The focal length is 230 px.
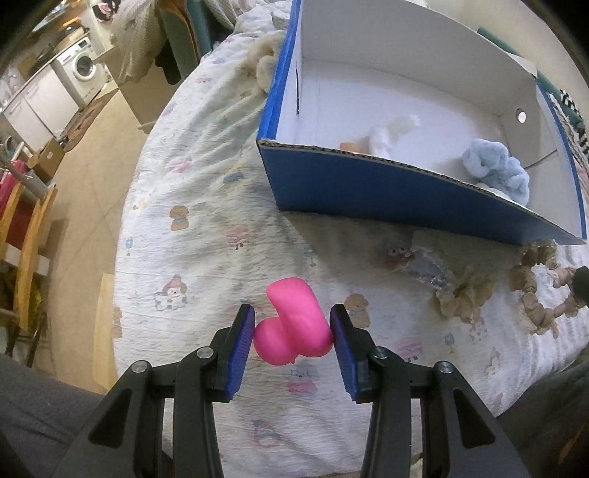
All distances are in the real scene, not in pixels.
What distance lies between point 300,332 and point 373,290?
0.311ft

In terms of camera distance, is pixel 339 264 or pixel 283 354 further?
pixel 339 264

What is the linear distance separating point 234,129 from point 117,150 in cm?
123.4

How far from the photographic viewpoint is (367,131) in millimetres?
207

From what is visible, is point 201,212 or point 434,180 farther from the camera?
point 201,212

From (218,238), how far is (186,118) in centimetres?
18.2

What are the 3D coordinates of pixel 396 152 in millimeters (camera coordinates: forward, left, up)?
(203, -109, 102)

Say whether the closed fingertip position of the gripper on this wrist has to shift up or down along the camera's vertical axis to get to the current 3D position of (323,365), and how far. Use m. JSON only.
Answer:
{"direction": "down", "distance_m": 0.049}

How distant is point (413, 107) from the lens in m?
0.209

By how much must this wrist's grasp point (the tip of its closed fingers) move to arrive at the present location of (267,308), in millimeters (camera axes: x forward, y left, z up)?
(36, 18, -9)

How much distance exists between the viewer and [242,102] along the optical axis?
0.244 m

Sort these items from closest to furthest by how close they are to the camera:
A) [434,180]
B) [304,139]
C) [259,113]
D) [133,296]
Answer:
1. [434,180]
2. [133,296]
3. [304,139]
4. [259,113]

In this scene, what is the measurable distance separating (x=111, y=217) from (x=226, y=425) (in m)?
1.041

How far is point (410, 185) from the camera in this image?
0.102m

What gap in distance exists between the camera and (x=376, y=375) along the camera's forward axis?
0.068 meters

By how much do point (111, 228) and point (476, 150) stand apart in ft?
3.767

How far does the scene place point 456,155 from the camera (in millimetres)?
201

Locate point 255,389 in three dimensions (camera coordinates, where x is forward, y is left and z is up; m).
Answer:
(0.141, 0.026, -0.101)

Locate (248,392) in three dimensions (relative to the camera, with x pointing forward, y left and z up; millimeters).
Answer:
(139, 32, -104)

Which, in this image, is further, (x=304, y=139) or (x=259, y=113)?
(x=259, y=113)

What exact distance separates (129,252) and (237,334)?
15.9cm

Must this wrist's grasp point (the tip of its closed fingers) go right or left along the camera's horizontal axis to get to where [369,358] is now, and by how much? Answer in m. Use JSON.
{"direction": "right", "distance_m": 0.029}

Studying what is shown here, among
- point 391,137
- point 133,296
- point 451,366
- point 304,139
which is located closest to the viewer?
point 451,366

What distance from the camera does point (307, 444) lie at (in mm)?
126

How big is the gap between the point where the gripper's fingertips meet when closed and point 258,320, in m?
0.045

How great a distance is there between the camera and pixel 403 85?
213 millimetres

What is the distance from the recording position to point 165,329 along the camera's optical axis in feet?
0.510
